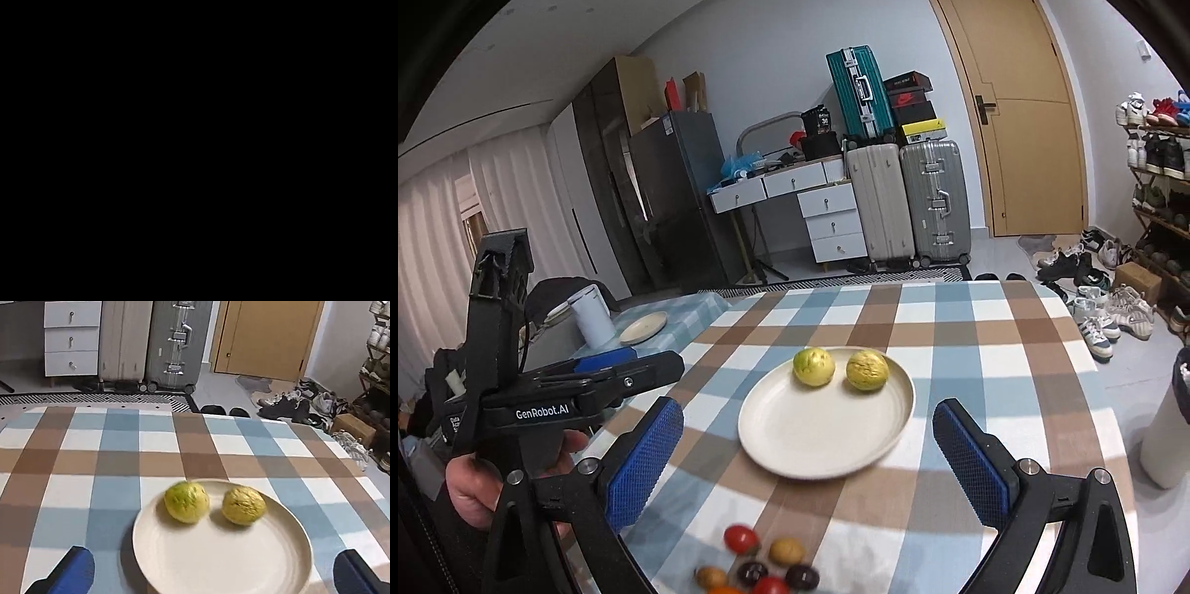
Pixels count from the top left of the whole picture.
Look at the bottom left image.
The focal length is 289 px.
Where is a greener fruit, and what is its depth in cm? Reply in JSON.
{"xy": [186, 501], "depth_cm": 31.4}
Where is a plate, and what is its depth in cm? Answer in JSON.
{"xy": [221, 584], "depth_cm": 27.9}
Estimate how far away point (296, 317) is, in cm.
230.2
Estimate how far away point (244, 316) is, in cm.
218.3
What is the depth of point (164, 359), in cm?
167.6
